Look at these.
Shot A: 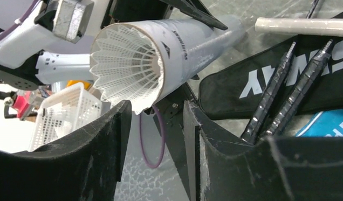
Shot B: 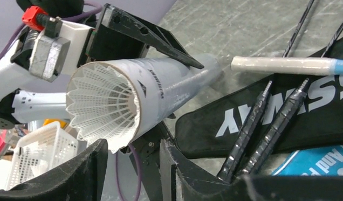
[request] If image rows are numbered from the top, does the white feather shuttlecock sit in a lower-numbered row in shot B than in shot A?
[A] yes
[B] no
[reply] [B]
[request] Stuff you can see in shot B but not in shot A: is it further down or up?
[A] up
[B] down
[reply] [A]
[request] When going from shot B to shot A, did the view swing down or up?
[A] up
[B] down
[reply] [B]
